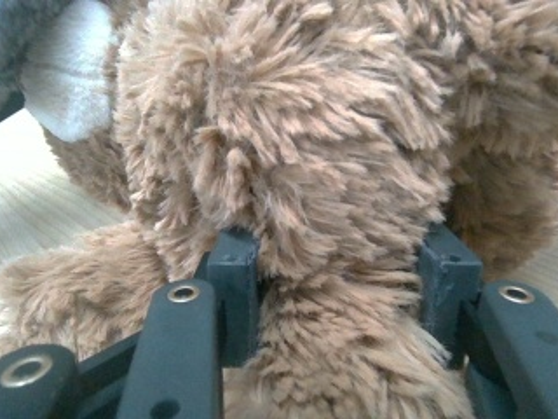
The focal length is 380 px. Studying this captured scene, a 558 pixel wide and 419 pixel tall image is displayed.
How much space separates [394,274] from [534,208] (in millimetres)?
54

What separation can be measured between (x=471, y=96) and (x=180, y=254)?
7.7 cm

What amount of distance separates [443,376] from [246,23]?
7.8 centimetres

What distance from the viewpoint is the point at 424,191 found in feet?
0.260

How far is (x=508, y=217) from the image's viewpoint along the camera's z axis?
108mm

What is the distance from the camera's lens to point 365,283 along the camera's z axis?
8.0 cm

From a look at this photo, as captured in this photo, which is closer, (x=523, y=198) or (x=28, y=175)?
(x=523, y=198)

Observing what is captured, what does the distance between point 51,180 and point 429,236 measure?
1.027 feet

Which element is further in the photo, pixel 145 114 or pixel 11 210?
pixel 11 210

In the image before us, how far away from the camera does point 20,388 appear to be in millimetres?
52

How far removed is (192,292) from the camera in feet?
0.237

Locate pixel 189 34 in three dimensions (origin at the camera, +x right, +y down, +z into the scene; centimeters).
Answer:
(-1.9, -3.7, 8.0)

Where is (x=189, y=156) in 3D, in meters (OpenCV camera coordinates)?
(-0.020, -0.012, 0.085)

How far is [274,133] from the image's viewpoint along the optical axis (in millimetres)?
75

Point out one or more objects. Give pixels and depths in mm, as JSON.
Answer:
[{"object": "bear", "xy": [335, 227], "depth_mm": 78}]

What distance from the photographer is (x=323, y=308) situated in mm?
78

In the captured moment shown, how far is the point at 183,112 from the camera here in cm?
8.3

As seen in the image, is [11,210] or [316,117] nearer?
[316,117]
